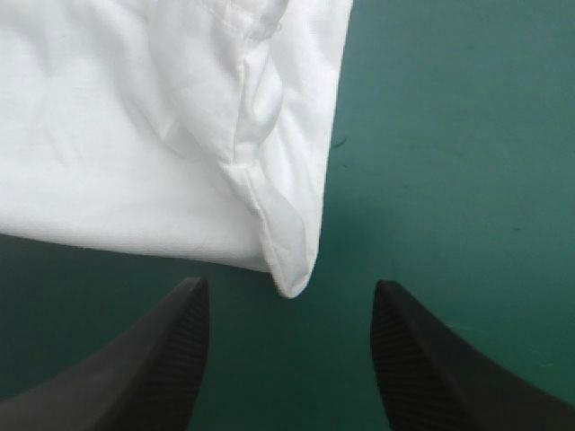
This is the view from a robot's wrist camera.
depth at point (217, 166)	19.3cm
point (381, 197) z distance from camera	19.8cm
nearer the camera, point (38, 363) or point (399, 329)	point (399, 329)
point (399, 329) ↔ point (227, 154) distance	11.4cm
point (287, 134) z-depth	19.5cm
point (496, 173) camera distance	19.8cm
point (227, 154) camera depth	18.9cm
